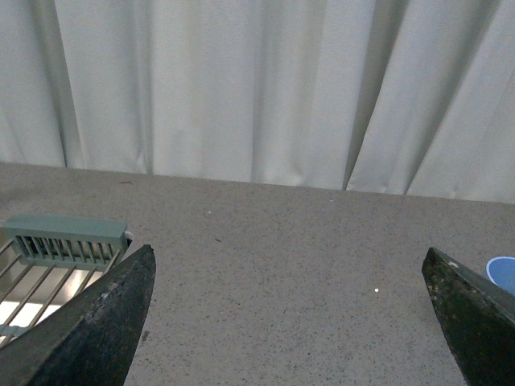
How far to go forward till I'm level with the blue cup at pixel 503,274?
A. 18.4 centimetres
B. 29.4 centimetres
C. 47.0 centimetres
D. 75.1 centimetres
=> A
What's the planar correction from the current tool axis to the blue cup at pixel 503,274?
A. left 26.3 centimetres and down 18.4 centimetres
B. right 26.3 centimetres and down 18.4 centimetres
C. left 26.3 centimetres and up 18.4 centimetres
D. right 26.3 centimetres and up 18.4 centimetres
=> B
